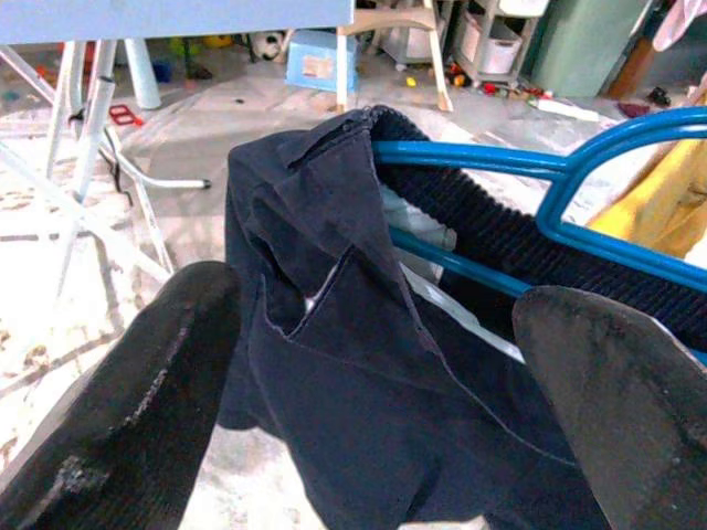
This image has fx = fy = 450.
<question>How far does the camera sit from the surface at column 678, row 509?
[A] 0.132 meters
[B] 0.060 meters</question>
<answer>B</answer>
<question>How far does the camera sit from the surface at column 28, row 350?
[A] 1.382 meters
[B] 0.613 meters
[C] 2.074 meters
[D] 0.921 meters</question>
<answer>D</answer>
<question>How far does the camera sit from the surface at column 454, row 198?
[A] 0.090 meters
[B] 0.182 meters
[C] 0.044 meters</question>
<answer>B</answer>
<question>How far does the camera sit from the surface at column 349, row 172?
[A] 0.166 meters
[B] 0.096 meters
[C] 0.056 meters
[D] 0.032 meters</question>
<answer>A</answer>
<question>How far does the camera sit from the surface at column 246, row 479?
[A] 0.417 meters
[B] 0.819 meters
[C] 0.212 meters
[D] 1.609 meters</question>
<answer>B</answer>
<question>How far does the camera sit from the surface at column 296, row 298?
[A] 0.471 meters
[B] 0.219 meters</question>
<answer>B</answer>
<question>Let me check the distance from the surface at column 296, row 298 to the surface at column 454, row 198.
[A] 0.089 meters
[B] 0.141 meters</question>
<answer>A</answer>
